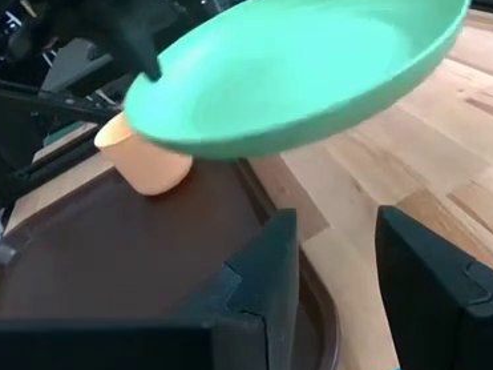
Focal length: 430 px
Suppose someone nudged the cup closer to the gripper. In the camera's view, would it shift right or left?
right
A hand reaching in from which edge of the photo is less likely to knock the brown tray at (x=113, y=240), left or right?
right
